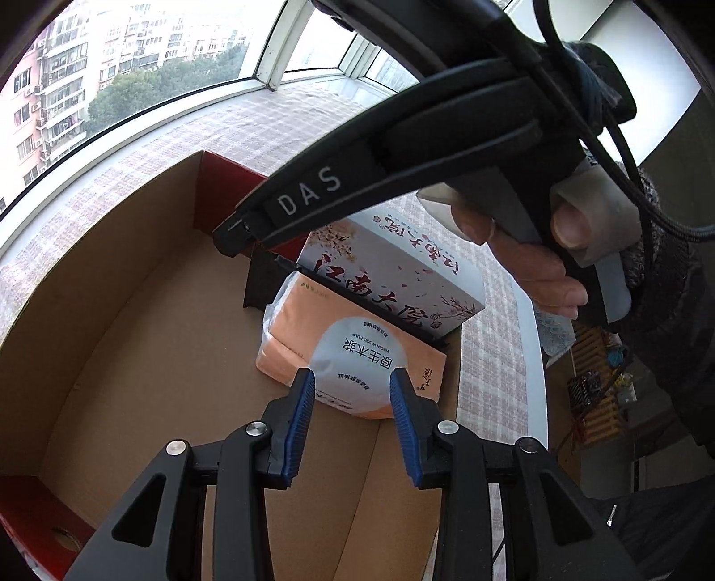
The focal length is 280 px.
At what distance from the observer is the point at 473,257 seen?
1.555 feet

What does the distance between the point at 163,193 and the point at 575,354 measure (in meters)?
3.323

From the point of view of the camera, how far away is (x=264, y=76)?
0.502 meters

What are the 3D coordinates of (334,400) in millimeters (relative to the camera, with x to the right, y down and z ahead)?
(-17, 81, 190)

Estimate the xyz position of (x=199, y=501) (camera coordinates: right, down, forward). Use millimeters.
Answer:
(-47, 62, 53)

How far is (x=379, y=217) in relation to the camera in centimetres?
17.4

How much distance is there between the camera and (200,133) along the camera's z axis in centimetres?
33.0

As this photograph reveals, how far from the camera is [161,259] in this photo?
19.7cm

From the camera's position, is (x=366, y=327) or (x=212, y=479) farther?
(x=366, y=327)

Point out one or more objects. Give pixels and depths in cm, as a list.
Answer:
- tissue pack (352, 346): 16.7 cm
- box (133, 313): 16.9 cm

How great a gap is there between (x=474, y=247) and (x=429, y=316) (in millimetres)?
363

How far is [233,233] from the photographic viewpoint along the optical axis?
123mm

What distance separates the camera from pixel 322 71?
2.642ft

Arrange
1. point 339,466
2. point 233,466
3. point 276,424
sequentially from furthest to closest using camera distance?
1. point 339,466
2. point 276,424
3. point 233,466

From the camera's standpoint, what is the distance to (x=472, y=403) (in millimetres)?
287

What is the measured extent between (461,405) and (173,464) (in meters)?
0.294

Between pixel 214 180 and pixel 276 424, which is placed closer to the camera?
pixel 276 424

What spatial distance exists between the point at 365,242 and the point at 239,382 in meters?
0.140
